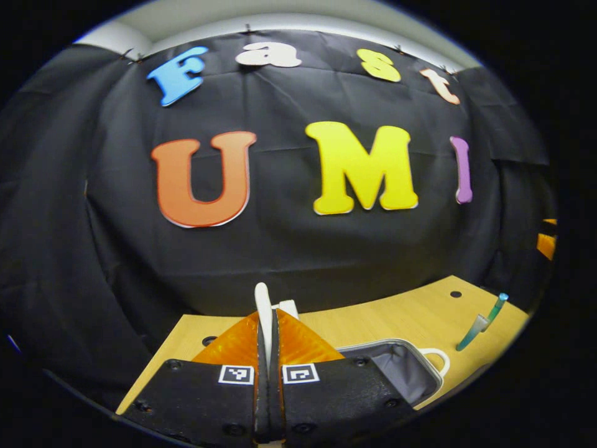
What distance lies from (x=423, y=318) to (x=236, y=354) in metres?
0.618

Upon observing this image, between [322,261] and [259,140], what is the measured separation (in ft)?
1.364

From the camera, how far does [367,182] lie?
529 millimetres

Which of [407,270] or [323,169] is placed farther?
[407,270]

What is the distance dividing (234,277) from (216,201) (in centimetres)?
24.3

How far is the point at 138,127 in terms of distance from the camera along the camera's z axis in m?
0.407

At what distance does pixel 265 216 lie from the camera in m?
0.504

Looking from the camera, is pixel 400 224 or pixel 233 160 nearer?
pixel 233 160

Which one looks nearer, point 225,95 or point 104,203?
point 104,203

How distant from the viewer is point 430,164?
1.814ft

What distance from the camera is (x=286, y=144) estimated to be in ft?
1.628

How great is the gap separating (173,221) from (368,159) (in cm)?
59.1

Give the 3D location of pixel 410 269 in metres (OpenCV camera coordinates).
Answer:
(0.389, 0.172, 0.585)

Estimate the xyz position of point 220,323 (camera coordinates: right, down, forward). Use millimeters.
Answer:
(-213, 327, 465)

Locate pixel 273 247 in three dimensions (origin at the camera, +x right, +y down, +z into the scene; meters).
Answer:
(-0.064, 0.070, 0.514)

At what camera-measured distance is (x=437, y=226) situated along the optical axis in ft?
1.885

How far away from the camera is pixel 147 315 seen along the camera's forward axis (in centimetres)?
44.8

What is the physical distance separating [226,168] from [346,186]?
328 mm

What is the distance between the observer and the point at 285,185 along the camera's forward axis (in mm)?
504

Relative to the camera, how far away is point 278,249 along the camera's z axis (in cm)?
51.6

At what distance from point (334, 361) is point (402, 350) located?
393mm
